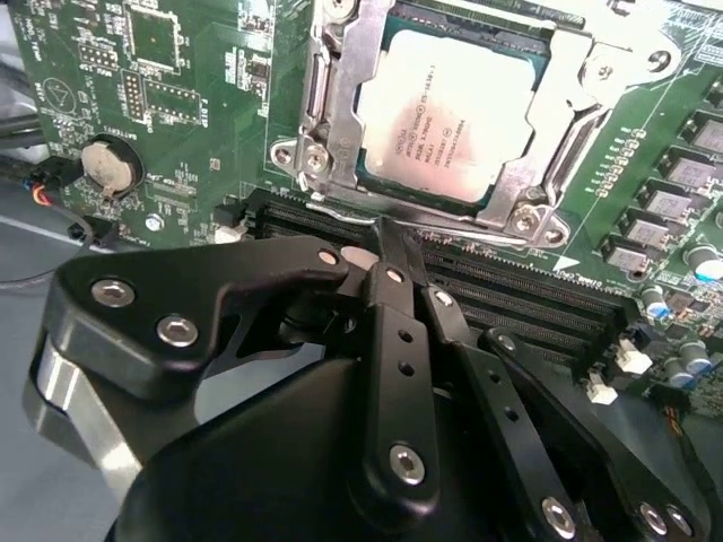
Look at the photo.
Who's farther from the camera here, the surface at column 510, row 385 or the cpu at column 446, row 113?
the cpu at column 446, row 113
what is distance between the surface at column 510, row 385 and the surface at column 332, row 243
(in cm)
9.1cm
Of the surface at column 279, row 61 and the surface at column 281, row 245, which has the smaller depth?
the surface at column 281, row 245
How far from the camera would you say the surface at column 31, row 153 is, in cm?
19.6cm
